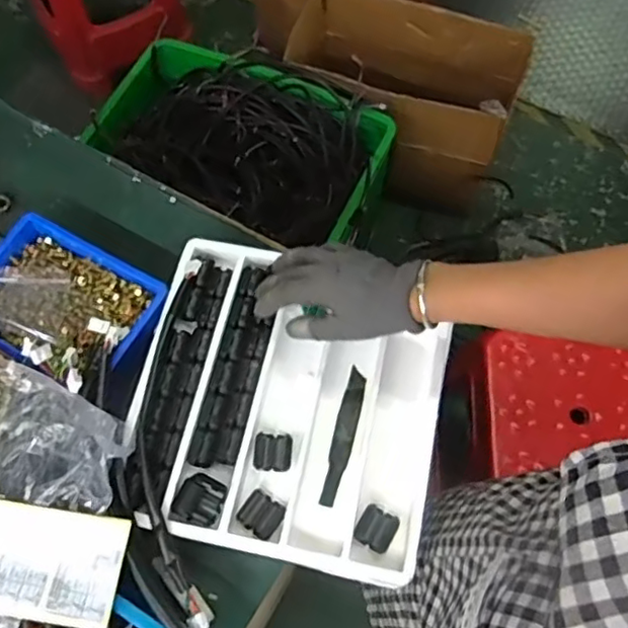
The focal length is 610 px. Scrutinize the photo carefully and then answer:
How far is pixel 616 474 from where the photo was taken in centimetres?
26.8

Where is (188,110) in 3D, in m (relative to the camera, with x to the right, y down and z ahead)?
(-0.262, -0.425, 1.284)

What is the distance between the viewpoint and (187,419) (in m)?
0.600

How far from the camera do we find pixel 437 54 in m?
1.570

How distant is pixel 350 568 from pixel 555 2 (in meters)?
2.147

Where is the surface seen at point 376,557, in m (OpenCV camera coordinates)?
(0.057, 0.223, 0.562)

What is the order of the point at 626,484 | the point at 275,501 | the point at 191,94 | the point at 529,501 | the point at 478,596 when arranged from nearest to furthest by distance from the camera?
the point at 626,484 < the point at 478,596 < the point at 529,501 < the point at 275,501 < the point at 191,94

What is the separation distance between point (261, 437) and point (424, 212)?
1183 mm

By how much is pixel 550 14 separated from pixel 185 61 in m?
1.348

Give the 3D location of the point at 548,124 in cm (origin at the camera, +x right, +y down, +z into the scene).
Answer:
(69.2, -56.1, 181.4)

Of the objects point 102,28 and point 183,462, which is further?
point 102,28

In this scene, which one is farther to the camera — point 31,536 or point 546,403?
point 546,403

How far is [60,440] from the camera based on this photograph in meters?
0.553

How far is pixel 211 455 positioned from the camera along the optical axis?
593 mm

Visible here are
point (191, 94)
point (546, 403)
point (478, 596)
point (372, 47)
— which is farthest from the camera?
point (372, 47)

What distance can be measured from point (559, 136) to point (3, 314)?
5.387ft

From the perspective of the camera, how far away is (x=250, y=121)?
50.78 inches

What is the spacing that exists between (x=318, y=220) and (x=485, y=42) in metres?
0.641

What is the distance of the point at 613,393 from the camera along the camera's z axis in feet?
3.208

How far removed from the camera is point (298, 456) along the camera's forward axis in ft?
1.951

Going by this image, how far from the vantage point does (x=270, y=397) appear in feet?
2.030

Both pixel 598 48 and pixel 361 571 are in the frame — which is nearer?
pixel 361 571

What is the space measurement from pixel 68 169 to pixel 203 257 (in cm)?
25.0
